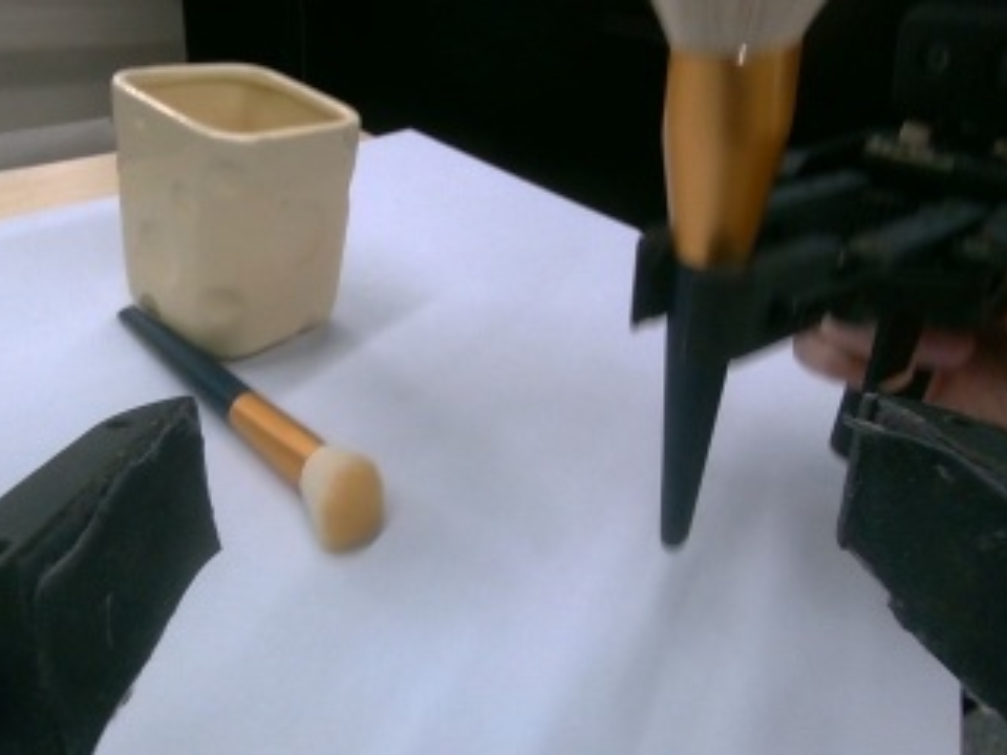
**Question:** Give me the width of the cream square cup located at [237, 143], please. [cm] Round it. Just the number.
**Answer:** 10

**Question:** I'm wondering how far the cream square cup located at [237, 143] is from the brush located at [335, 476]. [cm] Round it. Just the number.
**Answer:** 13

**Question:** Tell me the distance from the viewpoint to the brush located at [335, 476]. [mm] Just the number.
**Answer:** 246

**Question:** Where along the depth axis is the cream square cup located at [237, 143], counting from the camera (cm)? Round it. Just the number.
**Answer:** 25

